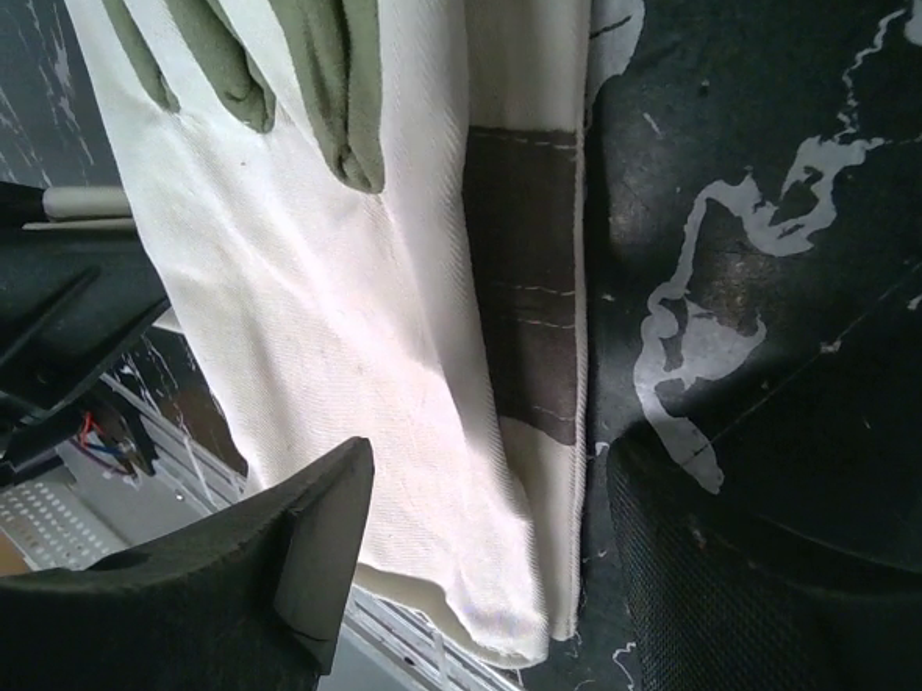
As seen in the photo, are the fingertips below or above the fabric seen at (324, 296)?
below
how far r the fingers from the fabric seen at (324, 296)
roughly 6.3 cm
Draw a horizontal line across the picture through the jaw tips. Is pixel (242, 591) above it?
no
